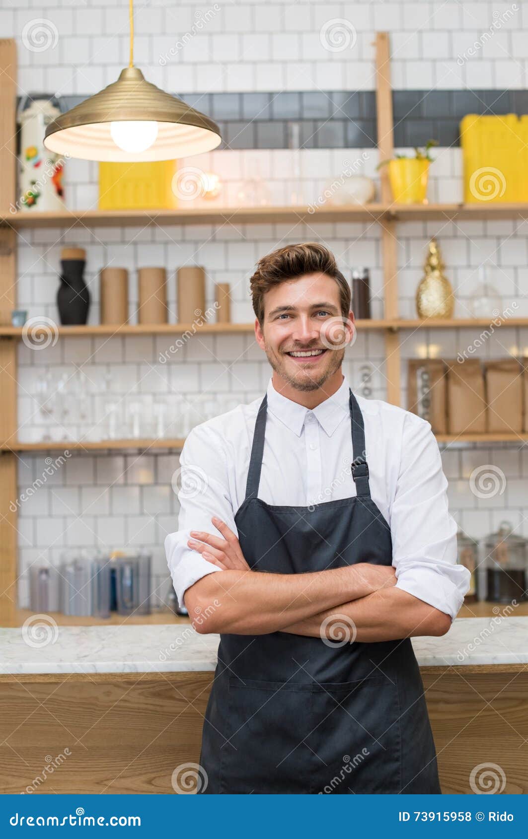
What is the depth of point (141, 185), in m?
3.688
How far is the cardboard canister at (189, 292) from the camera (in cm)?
368.9
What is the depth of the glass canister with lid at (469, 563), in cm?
363.3
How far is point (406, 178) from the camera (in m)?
3.635
